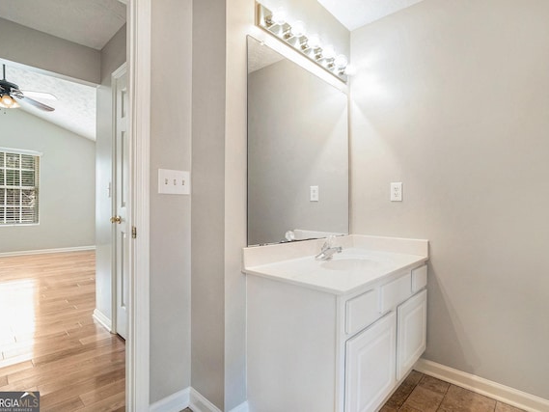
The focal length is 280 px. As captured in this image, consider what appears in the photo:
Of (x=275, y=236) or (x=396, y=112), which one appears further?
(x=396, y=112)

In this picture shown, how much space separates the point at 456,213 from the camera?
1.66 m

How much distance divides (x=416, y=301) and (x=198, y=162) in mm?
1469

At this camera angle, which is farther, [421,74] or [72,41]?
[72,41]

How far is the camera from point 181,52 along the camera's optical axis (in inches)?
61.0

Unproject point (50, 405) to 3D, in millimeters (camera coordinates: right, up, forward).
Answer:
(-1177, -1055, 1553)

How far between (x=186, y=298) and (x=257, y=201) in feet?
2.15

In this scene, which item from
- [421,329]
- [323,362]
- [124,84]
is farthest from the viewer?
[124,84]

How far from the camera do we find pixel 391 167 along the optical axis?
75.8 inches

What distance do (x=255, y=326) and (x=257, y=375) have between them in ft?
0.77

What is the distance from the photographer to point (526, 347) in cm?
145

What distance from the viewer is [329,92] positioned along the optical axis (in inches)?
79.6

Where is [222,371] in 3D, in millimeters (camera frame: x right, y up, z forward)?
(-244, -786, 1357)

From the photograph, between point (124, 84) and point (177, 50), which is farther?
point (124, 84)

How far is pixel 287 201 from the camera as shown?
5.66ft

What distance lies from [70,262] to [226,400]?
17.1ft

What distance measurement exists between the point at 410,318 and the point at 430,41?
66.8 inches

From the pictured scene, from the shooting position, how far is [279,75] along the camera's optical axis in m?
1.66

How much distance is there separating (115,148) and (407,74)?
229 centimetres

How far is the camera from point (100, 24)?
2.27 meters

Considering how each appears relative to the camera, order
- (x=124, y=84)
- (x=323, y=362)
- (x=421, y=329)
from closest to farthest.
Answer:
(x=323, y=362)
(x=421, y=329)
(x=124, y=84)

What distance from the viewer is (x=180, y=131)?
5.07ft

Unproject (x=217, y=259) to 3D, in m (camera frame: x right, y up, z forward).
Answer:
(-0.27, -0.26, 1.39)
